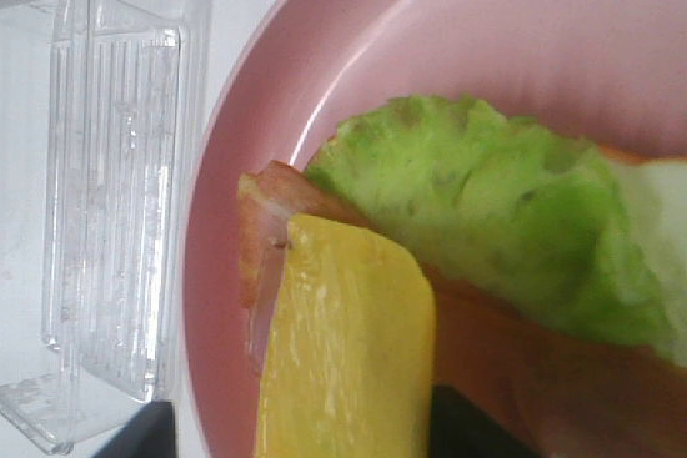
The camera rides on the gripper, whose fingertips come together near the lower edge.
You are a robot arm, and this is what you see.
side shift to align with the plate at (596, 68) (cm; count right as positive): +7
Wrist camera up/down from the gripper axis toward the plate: up
